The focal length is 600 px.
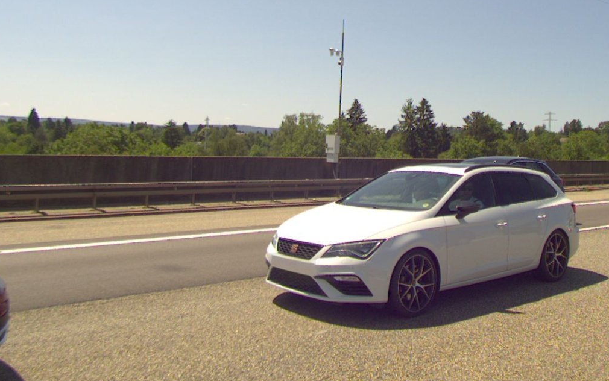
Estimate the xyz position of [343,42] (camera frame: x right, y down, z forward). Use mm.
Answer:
(1344, -4940, 20444)

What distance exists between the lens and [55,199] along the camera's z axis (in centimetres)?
1563

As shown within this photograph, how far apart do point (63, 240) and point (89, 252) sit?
5.43ft

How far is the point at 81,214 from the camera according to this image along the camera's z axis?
47.2 feet

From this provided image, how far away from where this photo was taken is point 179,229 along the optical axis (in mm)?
12389

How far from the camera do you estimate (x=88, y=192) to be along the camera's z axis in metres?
14.9

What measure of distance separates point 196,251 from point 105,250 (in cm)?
147

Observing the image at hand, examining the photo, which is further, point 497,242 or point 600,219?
point 600,219

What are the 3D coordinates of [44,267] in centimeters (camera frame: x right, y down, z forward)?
(-340, 97, 813)

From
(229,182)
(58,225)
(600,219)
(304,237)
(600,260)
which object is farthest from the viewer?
(229,182)

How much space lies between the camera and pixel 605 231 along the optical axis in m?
12.1

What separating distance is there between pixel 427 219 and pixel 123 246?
5.97 meters

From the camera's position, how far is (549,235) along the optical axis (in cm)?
711

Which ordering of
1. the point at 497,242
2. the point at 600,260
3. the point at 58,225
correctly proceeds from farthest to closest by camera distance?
the point at 58,225 → the point at 600,260 → the point at 497,242

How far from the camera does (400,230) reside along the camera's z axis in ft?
18.5

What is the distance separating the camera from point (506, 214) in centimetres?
661

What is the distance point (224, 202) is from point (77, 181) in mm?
3997

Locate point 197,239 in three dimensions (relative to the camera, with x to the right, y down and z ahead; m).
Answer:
(-1.88, 0.83, 10.78)

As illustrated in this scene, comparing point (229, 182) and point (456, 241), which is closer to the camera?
point (456, 241)

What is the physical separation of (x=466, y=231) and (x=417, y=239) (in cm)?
77

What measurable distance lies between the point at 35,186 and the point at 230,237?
5767 mm

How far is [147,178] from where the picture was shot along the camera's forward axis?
1704 centimetres

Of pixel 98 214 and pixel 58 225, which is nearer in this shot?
pixel 58 225
